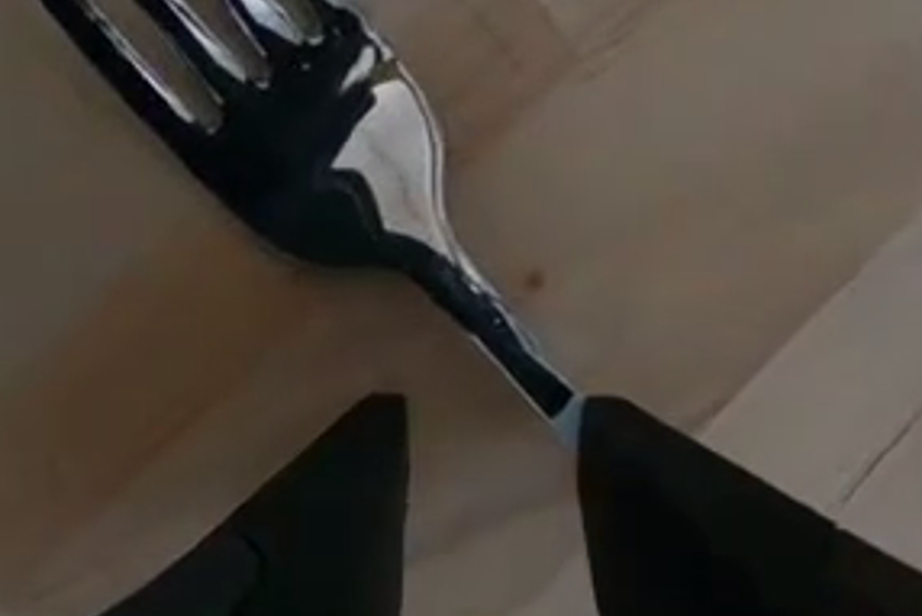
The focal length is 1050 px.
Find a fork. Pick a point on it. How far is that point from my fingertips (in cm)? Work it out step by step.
Where the fingertips would meet: at (506, 450), depth ~ 11.0 cm
Fork: at (307, 133), depth ~ 8.7 cm
Ahead = object depth - fingertip depth = 8.7 - 11.0 = -2.3 cm
Right of the fingertips ~ -1.9 cm
Down from the fingertips ~ -3.0 cm
Total distance = sqrt(ahead**2 + right**2 + down**2) = sqrt((-2.3)**2 + (-1.9)**2 + (-3.0)**2) = 4.2 cm
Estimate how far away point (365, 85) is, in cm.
8.8
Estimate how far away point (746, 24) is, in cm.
10.2
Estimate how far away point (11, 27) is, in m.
0.079
